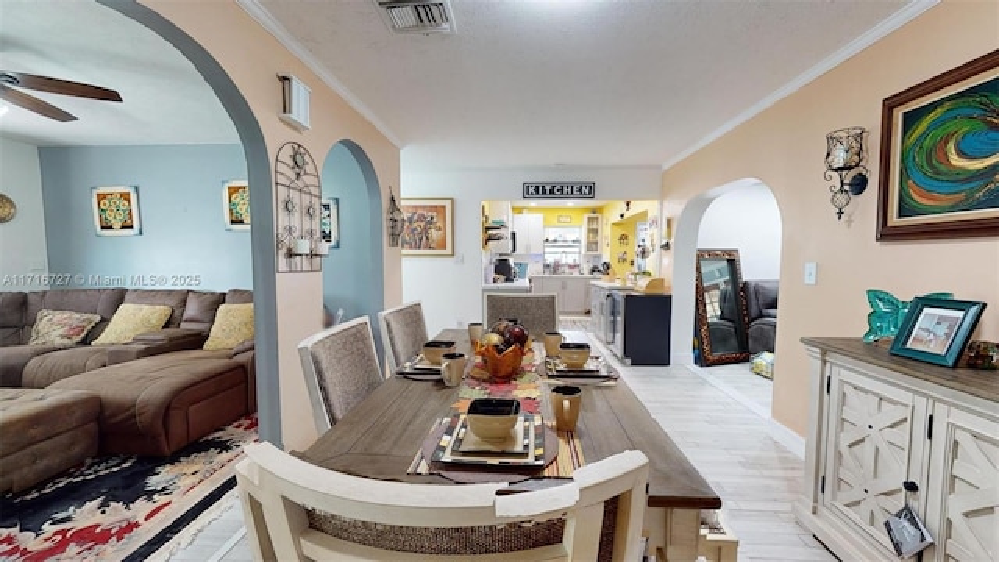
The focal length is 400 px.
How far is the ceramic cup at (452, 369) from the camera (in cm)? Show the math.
Edges: (454, 352), (454, 386)
Real size ≈ 13.0 cm
Apparent size = 386 − 352 = 34 px
Depth = focal length × real size / apparent size = 400 × 13.0 / 34 = 152.9 cm
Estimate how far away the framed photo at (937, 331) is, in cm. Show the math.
Edges: (889, 352), (985, 303)
Real size ≈ 39.1 cm
Apparent size = √((985 − 889)² + (352 − 303)²) = 108 px
Depth = focal length × real size / apparent size = 400 × 39.1 / 108 = 144.8 cm
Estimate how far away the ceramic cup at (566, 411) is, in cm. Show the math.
Edges: (565, 384), (565, 432)
Real size ≈ 12.9 cm
Apparent size = 432 − 384 = 48 px
Depth = focal length × real size / apparent size = 400 × 12.9 / 48 = 107.5 cm
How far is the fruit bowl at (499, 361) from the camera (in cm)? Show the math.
Edges: (473, 367), (522, 367)
Real size ≈ 19.1 cm
Apparent size = 522 − 473 = 49 px
Depth = focal length × real size / apparent size = 400 × 19.1 / 49 = 155.9 cm
